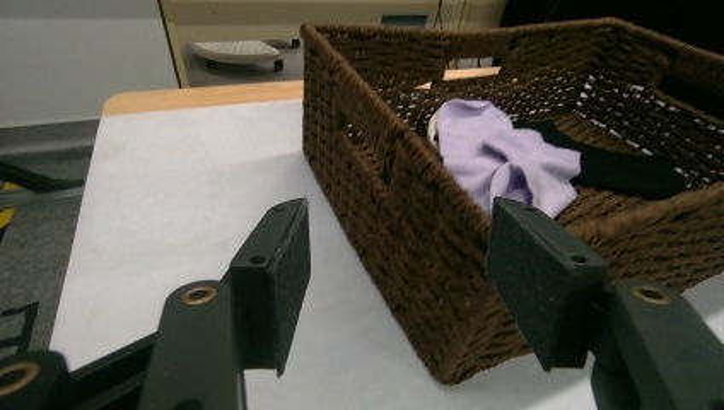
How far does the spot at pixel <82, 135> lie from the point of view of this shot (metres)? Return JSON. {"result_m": 1.308}
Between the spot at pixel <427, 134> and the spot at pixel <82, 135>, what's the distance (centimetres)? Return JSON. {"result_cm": 141.9}
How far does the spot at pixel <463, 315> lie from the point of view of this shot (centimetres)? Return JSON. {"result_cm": 18.3}
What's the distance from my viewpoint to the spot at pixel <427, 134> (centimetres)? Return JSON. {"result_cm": 38.5}
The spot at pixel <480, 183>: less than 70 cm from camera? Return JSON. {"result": true}
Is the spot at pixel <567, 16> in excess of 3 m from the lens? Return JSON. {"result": false}
